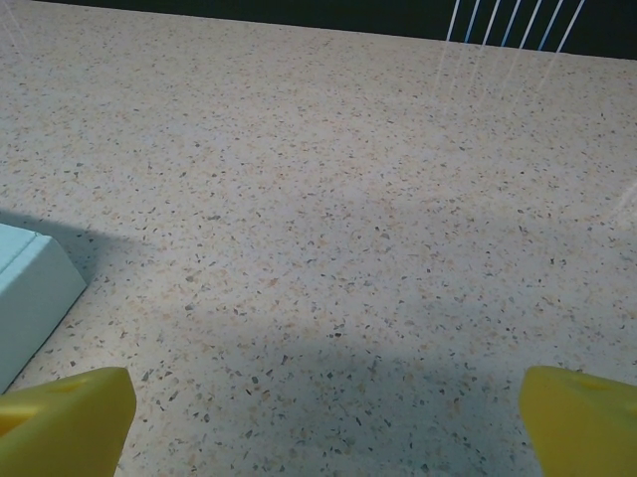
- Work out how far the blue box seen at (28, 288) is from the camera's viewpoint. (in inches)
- 6.3 in.
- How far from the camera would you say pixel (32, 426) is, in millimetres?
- 65 mm.
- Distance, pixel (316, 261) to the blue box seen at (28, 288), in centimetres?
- 13.1 cm.
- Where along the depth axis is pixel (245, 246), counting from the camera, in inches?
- 8.6 in.
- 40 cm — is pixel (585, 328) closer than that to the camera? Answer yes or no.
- Yes.
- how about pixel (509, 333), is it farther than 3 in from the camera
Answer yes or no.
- Yes.
